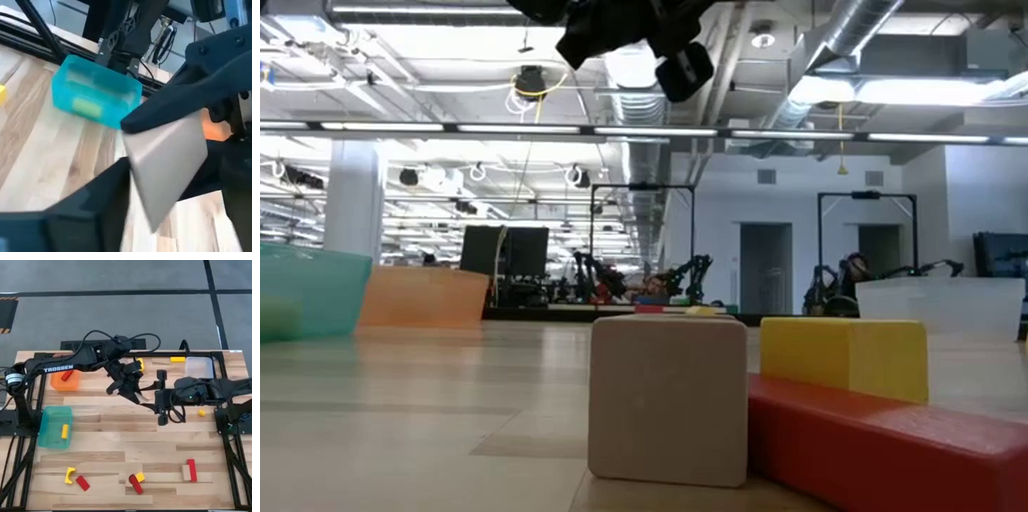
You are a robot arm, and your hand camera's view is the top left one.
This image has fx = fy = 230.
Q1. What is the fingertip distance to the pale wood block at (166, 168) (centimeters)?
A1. 1.2 centimeters.

